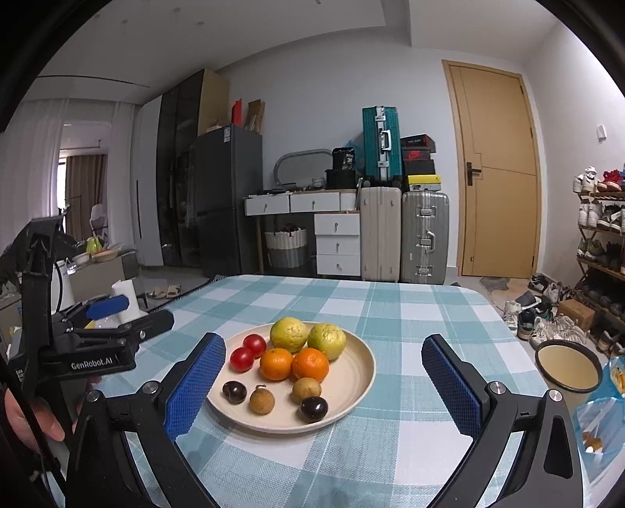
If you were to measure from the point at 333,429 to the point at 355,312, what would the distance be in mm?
260

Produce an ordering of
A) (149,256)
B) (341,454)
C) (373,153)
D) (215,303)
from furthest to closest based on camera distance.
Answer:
1. (149,256)
2. (373,153)
3. (215,303)
4. (341,454)

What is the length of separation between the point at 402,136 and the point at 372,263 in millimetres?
1193

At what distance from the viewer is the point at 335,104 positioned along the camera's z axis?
1.90 meters

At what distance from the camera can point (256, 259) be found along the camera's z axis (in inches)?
86.55

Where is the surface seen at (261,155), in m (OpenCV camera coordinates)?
(-0.638, -1.188, 2.213)

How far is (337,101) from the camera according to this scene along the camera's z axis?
188.1 cm

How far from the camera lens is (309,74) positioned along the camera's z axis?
1.86 meters

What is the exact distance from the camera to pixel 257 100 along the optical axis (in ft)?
6.67

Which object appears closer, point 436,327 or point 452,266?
point 436,327

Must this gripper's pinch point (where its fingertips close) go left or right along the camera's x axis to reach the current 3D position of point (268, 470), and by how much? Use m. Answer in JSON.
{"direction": "left", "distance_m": 0.045}

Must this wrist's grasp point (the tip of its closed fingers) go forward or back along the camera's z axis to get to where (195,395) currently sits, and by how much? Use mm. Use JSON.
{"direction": "back", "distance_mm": 54}

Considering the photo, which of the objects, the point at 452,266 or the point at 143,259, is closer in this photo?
the point at 452,266

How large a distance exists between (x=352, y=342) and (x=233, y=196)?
75.90 inches

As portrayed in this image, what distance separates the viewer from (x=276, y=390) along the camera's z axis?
0.774 feet

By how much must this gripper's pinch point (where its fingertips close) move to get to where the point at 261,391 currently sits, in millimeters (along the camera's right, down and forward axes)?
(-60, 79, 73)

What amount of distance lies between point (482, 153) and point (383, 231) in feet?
4.20

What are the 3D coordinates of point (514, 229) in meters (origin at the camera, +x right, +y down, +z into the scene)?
(1.800, -0.388, 1.713)

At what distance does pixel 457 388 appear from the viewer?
0.235ft

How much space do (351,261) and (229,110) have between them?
89.18 inches

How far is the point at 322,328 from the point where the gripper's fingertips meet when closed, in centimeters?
15.5

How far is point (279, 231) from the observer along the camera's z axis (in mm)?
1890

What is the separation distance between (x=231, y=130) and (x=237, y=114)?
44.6 centimetres

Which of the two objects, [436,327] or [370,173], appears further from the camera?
[370,173]

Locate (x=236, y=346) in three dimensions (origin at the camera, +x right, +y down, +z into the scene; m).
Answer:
(-0.118, 0.102, 0.301)

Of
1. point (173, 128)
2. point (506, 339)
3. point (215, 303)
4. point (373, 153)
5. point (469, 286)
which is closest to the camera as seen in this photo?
point (506, 339)

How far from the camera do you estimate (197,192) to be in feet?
6.57
